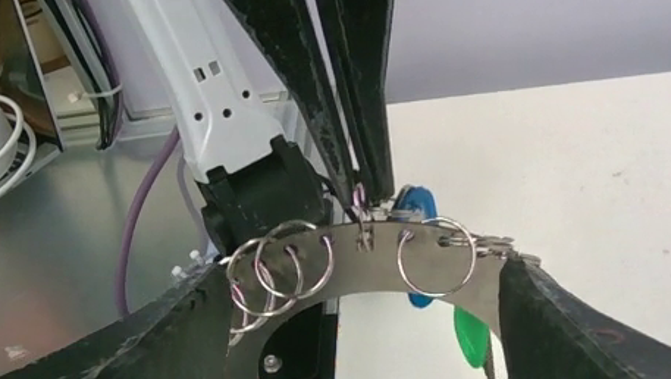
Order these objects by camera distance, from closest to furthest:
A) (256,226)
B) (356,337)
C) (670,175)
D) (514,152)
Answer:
(256,226) → (356,337) → (670,175) → (514,152)

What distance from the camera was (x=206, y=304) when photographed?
12.4 cm

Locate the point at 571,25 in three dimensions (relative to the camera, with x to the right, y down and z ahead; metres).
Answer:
(0.272, -0.188, 0.715)

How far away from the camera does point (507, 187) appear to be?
58.5 cm

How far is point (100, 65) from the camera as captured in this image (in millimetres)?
761

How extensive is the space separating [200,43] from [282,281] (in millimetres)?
276

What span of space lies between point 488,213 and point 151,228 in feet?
1.081

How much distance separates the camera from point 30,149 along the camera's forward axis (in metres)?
0.727

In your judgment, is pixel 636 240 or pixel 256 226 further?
pixel 636 240

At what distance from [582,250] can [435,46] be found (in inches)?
13.01

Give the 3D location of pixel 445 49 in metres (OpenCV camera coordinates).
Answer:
(0.131, -0.166, 0.747)

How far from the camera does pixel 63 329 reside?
1.833 feet

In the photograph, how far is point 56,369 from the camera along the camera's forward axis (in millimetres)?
86

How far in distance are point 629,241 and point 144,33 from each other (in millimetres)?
402

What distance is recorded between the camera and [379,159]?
16.4 cm

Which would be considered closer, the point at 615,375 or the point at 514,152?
the point at 615,375

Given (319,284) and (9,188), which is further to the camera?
(9,188)

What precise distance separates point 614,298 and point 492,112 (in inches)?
10.61

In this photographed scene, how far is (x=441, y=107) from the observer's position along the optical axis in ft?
2.301

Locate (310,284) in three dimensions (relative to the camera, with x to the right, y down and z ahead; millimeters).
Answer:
(-7, 27, 181)

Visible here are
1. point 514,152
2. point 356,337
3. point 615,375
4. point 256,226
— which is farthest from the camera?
point 514,152

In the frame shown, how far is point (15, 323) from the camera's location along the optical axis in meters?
0.574

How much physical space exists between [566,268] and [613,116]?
21.4 centimetres
